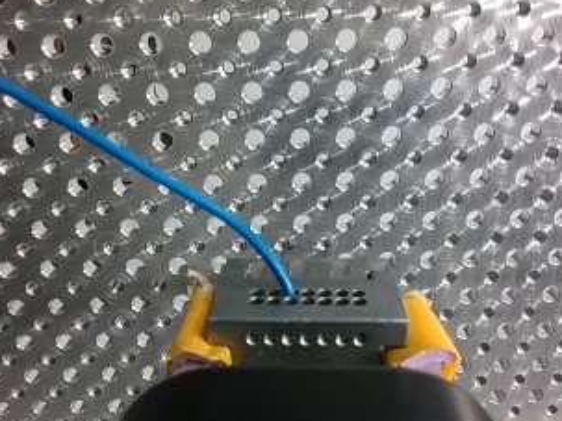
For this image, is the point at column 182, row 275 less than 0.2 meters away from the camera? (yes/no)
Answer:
No
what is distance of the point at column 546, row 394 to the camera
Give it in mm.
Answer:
288
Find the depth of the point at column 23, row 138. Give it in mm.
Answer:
250
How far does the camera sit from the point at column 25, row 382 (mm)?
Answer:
291
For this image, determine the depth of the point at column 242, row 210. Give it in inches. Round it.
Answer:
10
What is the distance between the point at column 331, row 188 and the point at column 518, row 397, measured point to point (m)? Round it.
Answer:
0.15
